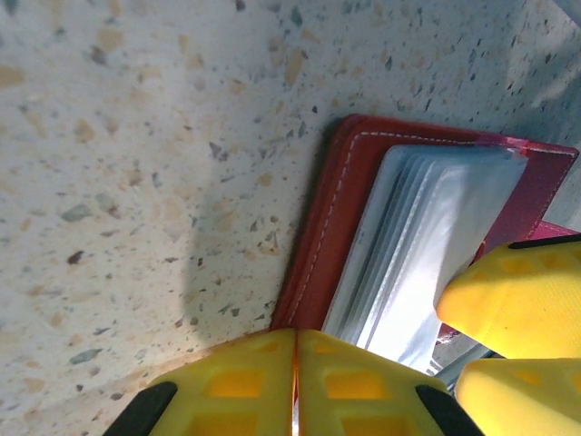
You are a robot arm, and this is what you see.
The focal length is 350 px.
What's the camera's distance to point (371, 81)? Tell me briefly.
Roughly 7.1cm from the viewpoint.
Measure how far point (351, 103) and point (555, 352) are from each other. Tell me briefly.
About 12.1cm, straight-line.
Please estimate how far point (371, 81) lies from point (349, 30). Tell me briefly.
About 1.2cm.
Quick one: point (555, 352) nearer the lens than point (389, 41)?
No.
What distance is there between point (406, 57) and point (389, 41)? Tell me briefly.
Around 0.7cm.
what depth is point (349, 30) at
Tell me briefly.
The depth is 6.1cm.
